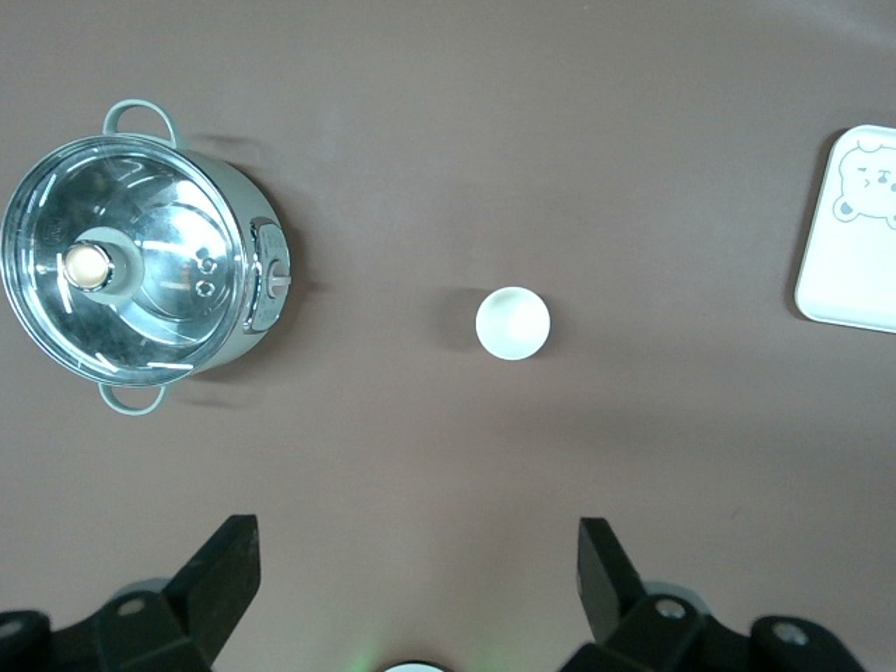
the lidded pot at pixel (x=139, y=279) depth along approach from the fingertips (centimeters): 34
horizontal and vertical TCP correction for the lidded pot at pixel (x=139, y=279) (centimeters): left: 28; up: 9
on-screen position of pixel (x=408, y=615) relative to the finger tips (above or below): below
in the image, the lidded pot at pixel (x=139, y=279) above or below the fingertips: above
